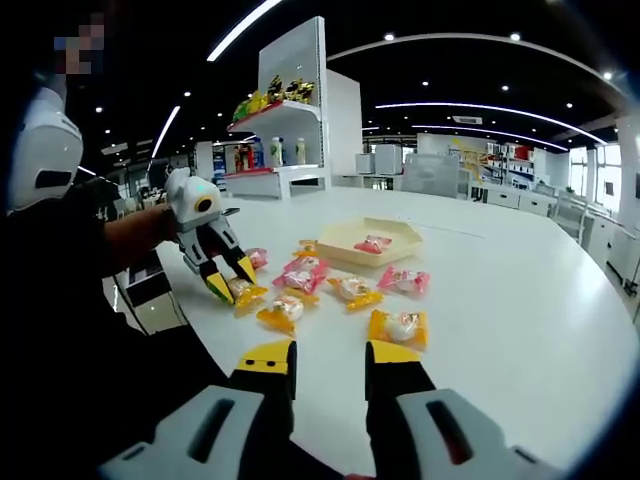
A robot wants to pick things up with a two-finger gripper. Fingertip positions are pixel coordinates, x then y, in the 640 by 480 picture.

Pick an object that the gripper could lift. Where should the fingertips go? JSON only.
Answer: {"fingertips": [[335, 302], [374, 289]]}

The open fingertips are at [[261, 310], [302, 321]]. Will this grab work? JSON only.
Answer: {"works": true}

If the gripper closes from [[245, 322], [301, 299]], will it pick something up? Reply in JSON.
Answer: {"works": false, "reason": "blocked"}

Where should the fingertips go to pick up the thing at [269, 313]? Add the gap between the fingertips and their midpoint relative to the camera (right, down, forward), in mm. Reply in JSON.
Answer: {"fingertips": [[253, 307], [319, 321]], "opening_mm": 90, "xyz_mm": [-54, 88, 238]}

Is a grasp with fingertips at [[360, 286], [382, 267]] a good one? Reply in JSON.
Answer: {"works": false, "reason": "misses"}

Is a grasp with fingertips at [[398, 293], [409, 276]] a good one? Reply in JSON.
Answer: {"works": true}

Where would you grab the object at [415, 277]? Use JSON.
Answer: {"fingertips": [[380, 275], [427, 292]]}

